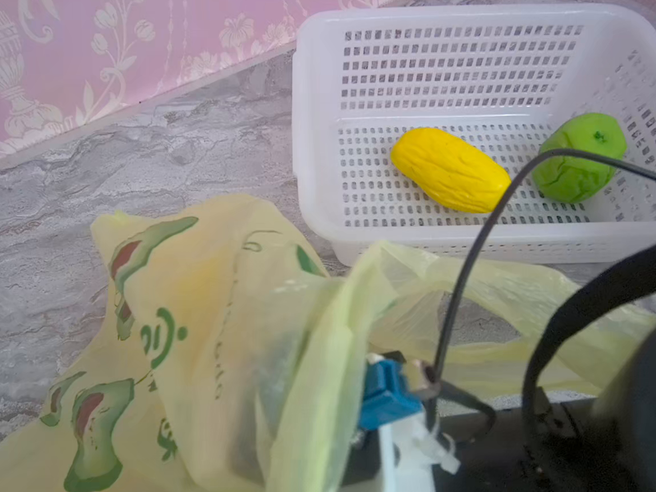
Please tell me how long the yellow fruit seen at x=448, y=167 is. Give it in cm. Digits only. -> 11.4
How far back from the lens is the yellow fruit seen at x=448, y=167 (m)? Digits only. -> 0.376
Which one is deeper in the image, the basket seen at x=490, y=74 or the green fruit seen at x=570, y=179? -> basket
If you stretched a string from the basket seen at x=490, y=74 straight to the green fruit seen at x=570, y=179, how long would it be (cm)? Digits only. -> 15.0
